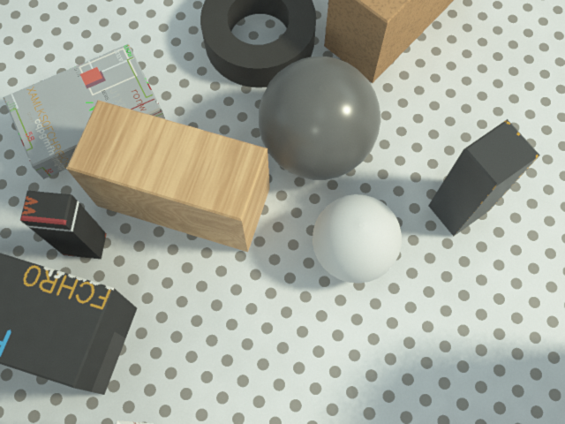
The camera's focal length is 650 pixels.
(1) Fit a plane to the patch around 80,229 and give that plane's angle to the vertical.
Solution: 0 deg
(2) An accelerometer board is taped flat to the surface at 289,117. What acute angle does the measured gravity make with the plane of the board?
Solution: 52 deg
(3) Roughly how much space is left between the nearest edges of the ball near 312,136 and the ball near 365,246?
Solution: 10 millimetres
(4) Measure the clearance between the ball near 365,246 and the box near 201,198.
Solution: 28 millimetres
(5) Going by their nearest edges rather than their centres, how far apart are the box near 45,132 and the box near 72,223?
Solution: 30 millimetres
